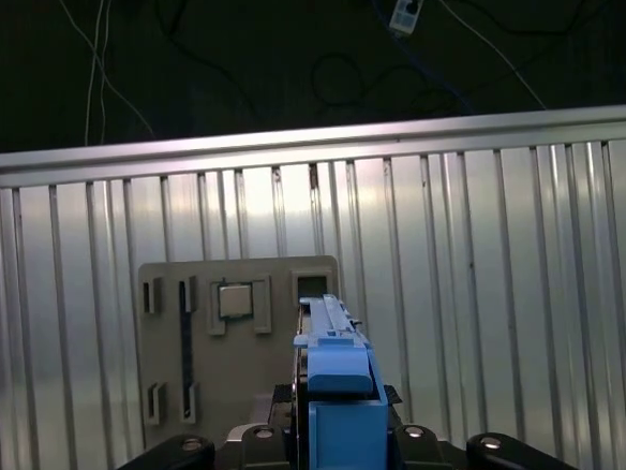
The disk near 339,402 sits 12cm from the camera.
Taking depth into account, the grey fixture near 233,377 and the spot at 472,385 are 25cm apart.
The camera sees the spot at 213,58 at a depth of 129cm.
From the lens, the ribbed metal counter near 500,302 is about 46cm away.
